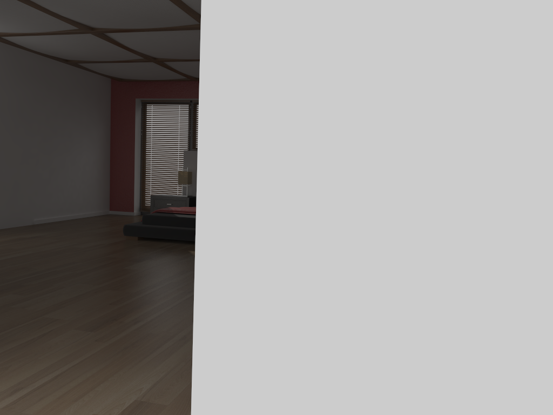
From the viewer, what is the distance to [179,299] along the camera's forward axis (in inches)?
133

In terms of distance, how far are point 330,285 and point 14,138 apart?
21.2ft

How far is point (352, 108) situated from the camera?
4.45 feet

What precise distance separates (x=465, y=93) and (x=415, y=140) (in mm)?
176

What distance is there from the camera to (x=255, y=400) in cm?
149

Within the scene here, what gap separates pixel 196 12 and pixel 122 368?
3431mm

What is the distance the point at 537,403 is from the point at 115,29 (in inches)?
203

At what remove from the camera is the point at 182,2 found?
4.19m

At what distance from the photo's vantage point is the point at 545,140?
4.08ft

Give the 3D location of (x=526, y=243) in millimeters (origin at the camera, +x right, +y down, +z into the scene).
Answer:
(664, 97, 1270)

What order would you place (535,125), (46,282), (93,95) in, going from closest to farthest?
(535,125)
(46,282)
(93,95)

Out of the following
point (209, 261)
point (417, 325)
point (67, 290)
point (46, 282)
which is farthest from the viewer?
point (46, 282)

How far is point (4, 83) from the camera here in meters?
6.34

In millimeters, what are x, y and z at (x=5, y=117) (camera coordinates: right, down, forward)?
(-3613, -1197, 6376)

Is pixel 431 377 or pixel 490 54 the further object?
pixel 431 377

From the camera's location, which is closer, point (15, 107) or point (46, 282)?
point (46, 282)

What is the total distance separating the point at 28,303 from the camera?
3.14 meters

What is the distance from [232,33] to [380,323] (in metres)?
0.96

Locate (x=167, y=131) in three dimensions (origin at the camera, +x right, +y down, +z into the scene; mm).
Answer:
(-1971, -1368, 8634)

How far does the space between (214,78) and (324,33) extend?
353mm

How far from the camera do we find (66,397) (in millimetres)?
1901

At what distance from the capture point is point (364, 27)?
133 centimetres

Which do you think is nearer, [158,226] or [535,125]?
[535,125]
